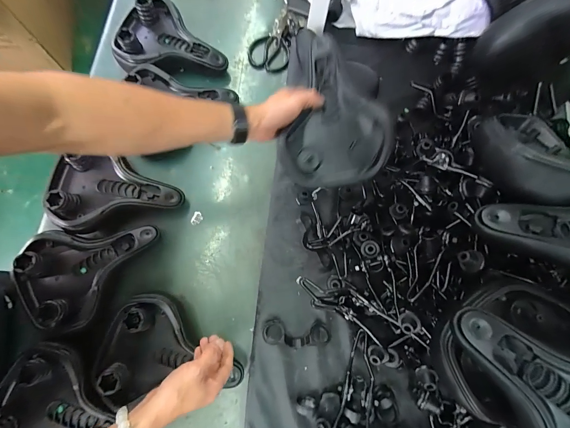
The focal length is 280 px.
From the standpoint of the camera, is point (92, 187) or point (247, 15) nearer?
point (92, 187)

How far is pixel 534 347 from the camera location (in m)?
0.295

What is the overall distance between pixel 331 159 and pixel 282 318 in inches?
12.34

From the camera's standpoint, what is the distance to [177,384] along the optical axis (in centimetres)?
36.1

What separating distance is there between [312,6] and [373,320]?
0.699m

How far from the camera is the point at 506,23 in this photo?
17.64 inches

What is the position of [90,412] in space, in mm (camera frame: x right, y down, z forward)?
(-316, 323, 452)

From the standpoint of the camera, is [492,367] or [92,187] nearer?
[492,367]

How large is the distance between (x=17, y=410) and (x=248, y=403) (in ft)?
1.223

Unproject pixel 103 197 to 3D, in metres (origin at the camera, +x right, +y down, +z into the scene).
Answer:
(-0.354, -0.032, 0.542)

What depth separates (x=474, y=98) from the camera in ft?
1.665

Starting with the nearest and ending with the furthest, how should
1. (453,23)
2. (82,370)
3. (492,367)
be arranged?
(492,367), (82,370), (453,23)

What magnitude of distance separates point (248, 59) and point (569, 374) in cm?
78.3

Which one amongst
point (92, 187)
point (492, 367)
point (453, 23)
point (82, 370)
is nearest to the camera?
point (492, 367)

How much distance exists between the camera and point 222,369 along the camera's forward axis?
0.414 meters

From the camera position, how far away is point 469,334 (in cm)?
30.8

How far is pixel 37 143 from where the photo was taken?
11.11 inches

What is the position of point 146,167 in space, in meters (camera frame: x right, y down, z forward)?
(-0.308, -0.103, 0.618)

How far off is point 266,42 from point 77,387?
816mm

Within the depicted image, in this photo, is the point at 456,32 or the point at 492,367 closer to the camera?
the point at 492,367

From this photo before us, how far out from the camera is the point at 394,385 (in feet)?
1.698

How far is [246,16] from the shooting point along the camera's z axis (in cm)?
74.2

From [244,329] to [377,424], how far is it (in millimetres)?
287
